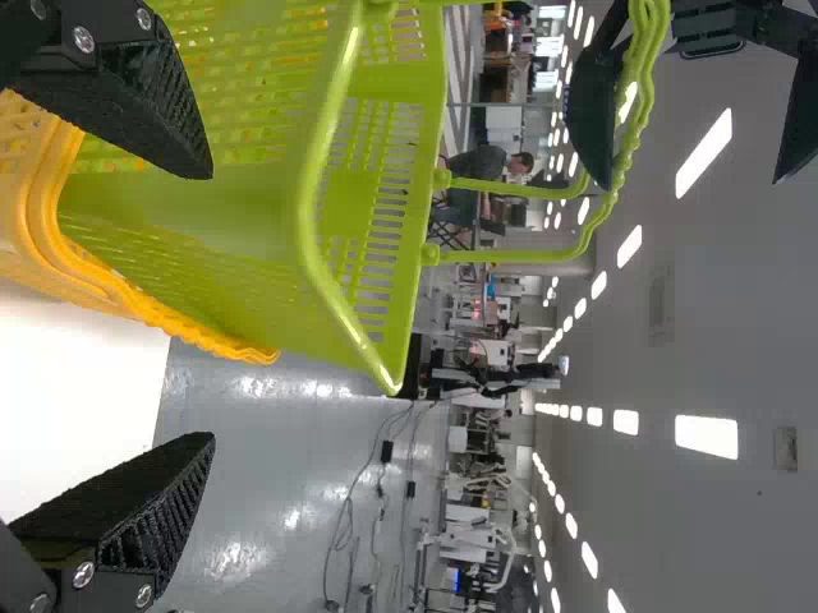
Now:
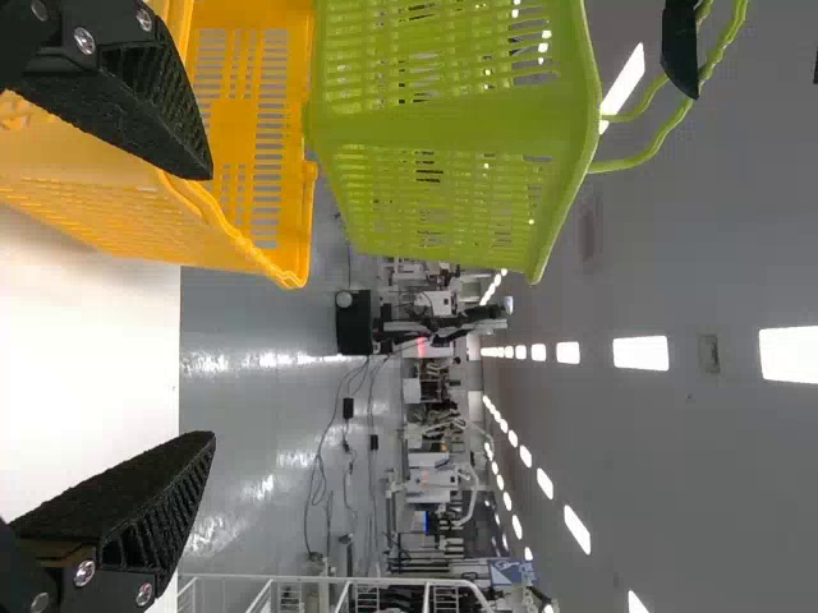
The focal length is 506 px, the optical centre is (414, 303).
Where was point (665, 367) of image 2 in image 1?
[734, 455]
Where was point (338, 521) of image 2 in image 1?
[361, 570]
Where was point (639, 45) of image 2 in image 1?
[727, 110]
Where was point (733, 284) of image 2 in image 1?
out of view
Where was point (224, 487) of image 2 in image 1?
[243, 521]
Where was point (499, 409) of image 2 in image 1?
[548, 469]
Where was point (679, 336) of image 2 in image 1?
[751, 423]
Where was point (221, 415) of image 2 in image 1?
[251, 447]
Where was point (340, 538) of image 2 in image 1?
[361, 588]
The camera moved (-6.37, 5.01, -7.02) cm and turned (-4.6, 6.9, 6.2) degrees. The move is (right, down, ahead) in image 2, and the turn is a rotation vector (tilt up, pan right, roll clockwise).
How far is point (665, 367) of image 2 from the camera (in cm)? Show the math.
Match in image 1: (734, 455)
Lens distortion: small
Corrected for the turn = (734, 455) rotated by (4.6, -6.9, -6.2) degrees = (661, 374)
Shift in y = 374 - 367 = 7 px, too small to triangulate
Depth: about 390.9 cm
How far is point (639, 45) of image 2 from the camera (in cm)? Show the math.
Match in image 1: (727, 110)
Lens distortion: small
Corrected for the turn = (727, 110) rotated by (4.6, -6.9, -6.2) degrees = (634, 47)
Shift in x = 634 - 639 = -5 px, too small to triangulate
Depth: about 414.9 cm
